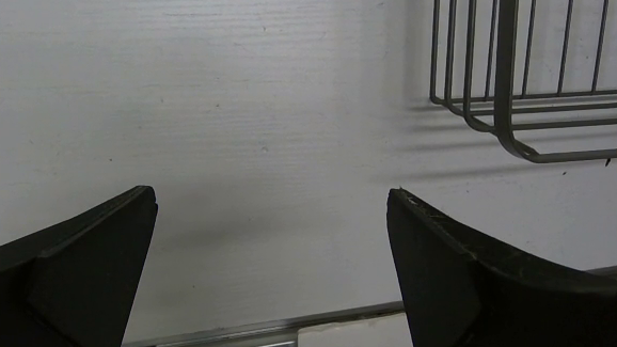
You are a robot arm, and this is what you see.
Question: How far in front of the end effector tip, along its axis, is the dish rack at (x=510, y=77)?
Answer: Approximately 5.9 centimeters.

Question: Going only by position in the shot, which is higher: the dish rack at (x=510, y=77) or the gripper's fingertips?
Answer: The dish rack at (x=510, y=77).

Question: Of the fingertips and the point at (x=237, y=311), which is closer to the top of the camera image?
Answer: The fingertips.

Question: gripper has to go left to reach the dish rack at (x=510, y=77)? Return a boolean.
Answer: False

